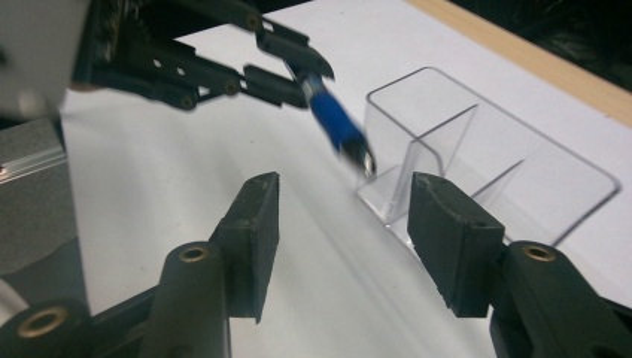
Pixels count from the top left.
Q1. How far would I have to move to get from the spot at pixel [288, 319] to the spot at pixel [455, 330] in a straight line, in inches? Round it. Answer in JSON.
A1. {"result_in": 4}

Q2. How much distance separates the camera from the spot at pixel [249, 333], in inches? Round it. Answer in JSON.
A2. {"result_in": 8}

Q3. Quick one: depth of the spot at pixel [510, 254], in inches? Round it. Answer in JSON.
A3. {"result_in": 3}

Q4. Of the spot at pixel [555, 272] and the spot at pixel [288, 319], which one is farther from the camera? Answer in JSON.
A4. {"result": "spot at pixel [288, 319]"}

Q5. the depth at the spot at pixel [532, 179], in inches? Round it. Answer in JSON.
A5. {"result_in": 8}

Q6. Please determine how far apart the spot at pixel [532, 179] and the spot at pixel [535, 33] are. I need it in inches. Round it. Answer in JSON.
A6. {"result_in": 70}

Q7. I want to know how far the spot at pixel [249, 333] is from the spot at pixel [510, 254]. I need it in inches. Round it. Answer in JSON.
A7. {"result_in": 7}

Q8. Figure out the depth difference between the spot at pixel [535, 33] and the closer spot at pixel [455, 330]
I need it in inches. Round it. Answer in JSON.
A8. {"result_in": 53}

